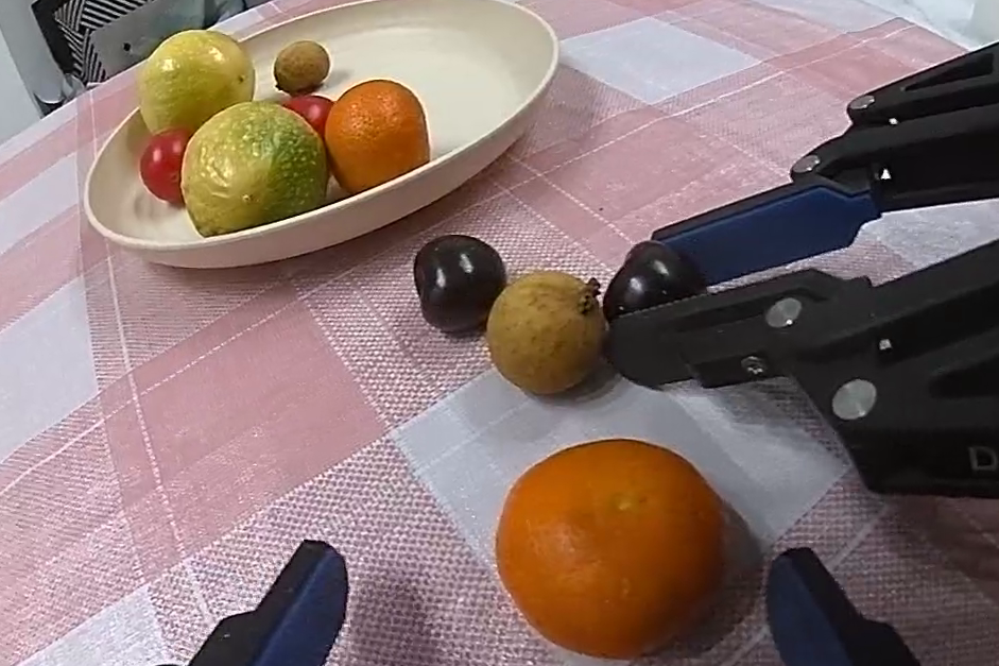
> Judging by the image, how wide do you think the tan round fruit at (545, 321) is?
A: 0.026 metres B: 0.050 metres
A: 0.026 metres
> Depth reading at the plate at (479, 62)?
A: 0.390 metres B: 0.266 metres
B: 0.266 metres
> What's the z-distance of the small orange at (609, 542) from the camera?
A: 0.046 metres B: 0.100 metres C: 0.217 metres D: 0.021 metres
B: 0.100 metres
